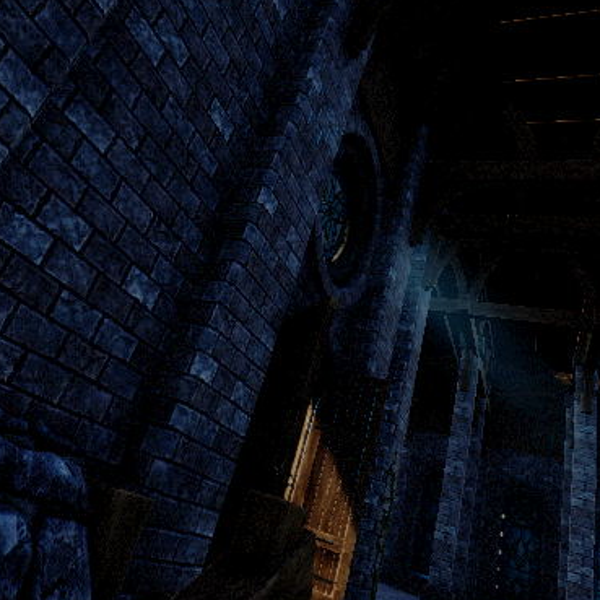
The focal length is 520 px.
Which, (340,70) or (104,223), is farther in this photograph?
(340,70)

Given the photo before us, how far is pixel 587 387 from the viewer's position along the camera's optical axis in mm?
14438

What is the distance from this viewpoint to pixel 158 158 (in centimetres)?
346

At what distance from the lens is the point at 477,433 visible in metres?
19.0

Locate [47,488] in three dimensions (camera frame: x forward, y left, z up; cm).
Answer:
(264, 125, -91)

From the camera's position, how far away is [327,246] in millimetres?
7181

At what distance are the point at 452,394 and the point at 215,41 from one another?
69.9 ft

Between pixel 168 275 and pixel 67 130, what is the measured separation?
1264mm

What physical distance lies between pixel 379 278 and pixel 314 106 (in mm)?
3617

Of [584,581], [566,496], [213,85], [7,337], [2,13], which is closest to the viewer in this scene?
[2,13]

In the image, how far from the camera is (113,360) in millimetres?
3342

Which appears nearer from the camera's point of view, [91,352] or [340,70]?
[91,352]

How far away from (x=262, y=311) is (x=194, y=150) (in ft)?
4.79

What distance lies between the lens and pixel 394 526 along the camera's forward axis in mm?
22008

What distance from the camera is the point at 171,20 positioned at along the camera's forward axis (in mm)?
3384

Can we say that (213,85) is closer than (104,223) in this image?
No

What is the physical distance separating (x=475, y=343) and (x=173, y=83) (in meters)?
13.6

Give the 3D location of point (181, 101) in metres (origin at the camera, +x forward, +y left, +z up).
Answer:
(3.59, 0.86, 1.44)

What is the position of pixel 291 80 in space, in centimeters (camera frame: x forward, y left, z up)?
(483, 9, 214)

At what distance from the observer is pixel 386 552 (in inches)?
855

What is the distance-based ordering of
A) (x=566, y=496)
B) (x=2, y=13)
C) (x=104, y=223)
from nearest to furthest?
1. (x=2, y=13)
2. (x=104, y=223)
3. (x=566, y=496)

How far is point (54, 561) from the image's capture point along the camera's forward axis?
2.57 m

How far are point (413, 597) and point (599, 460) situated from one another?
28.9 feet
